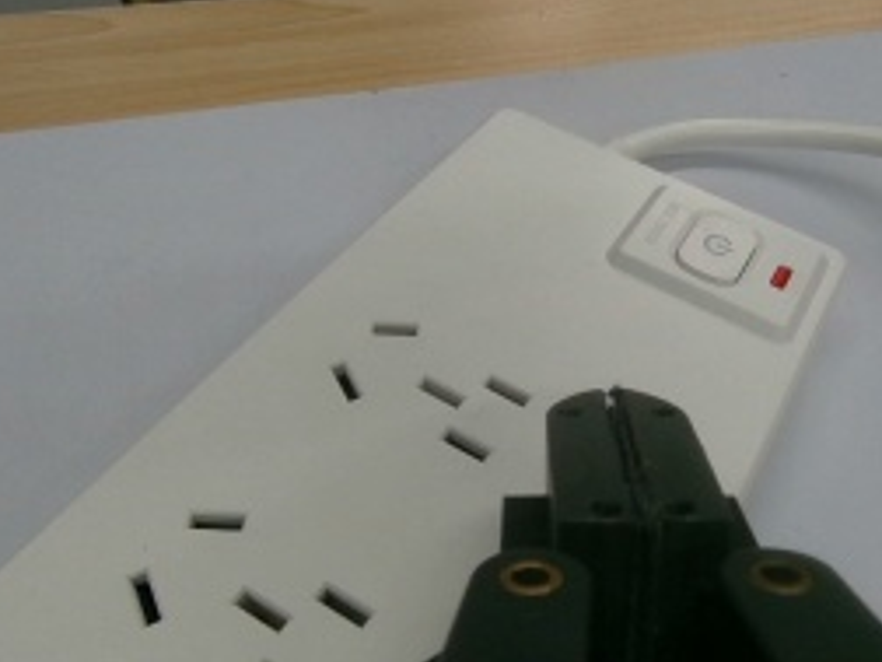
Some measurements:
- Can you tell how far the white power strip near [267, 551] is from the camera?
- 10.9 cm.
- Can you tell how far the white switch near [719, 246] is from the camera?
- 15.1 cm.
- gripper aperture needed for the white switch near [719, 246]?
- 1.2 cm.
